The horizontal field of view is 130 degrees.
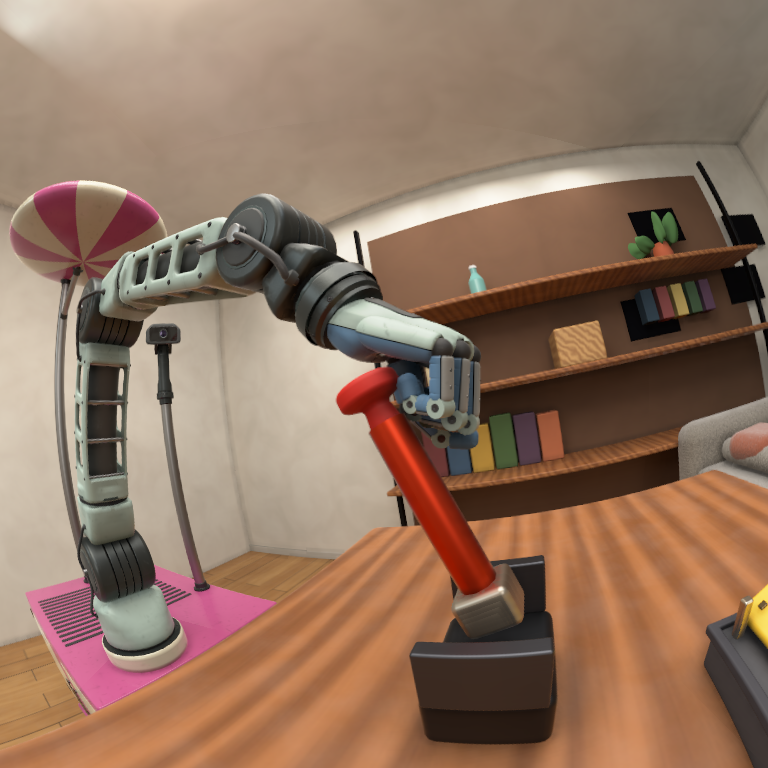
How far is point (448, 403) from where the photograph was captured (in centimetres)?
17.5

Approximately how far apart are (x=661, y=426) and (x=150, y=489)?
347.8 cm

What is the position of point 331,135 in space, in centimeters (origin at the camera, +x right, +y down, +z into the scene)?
(-31.1, -147.4, 161.2)

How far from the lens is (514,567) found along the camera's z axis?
0.20 metres

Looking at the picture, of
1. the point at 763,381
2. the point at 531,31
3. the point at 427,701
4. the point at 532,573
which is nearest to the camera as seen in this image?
the point at 427,701

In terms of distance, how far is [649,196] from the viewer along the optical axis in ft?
5.24

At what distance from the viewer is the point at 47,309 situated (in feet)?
4.53

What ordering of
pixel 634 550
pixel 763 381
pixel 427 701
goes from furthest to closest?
pixel 763 381, pixel 634 550, pixel 427 701

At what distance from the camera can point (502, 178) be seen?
204.5cm

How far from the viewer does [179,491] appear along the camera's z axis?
772mm

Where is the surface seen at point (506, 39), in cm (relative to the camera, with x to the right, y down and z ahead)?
(60.4, -169.9, 95.8)

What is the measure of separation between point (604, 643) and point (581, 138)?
9.051 ft

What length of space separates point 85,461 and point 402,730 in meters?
0.57

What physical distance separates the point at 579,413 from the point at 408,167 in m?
1.98

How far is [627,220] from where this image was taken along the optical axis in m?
1.68

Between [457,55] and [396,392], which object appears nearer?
[396,392]

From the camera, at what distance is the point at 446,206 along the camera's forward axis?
2.20 m

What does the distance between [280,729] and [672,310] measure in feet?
7.70

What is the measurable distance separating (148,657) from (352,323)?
2.239 ft

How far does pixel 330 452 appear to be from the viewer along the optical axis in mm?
2452

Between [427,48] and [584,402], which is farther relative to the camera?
[584,402]

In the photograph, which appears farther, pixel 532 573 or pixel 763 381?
pixel 763 381

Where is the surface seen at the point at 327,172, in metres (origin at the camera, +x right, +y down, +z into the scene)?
(-0.381, -1.425, 1.949)
